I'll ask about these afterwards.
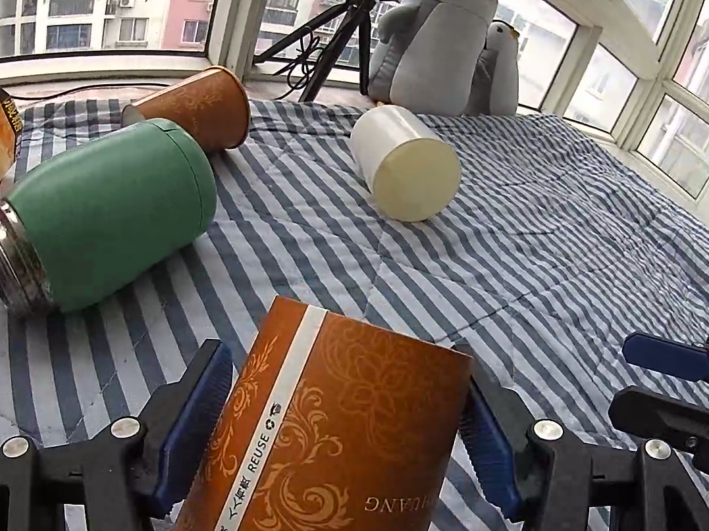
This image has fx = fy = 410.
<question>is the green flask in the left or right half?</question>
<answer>left</answer>
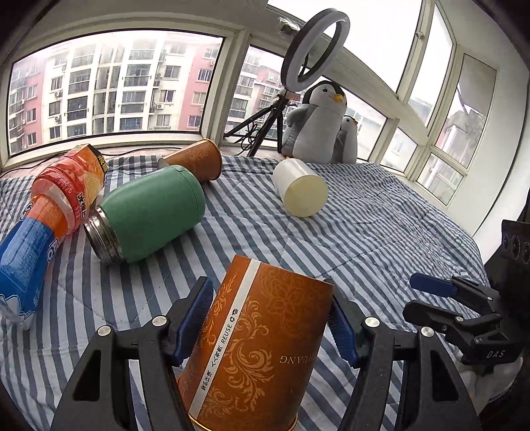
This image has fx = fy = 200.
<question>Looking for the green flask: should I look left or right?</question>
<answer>left</answer>
